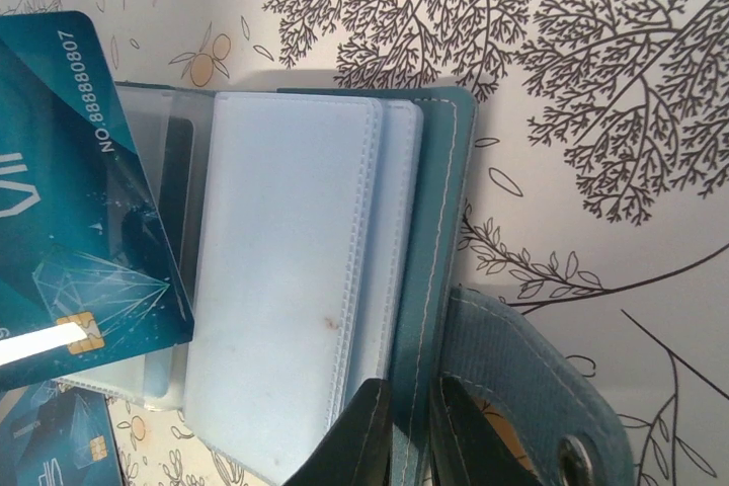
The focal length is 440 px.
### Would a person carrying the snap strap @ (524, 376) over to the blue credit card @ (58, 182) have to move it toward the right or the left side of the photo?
Left

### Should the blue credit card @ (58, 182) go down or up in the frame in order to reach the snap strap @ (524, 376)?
Down

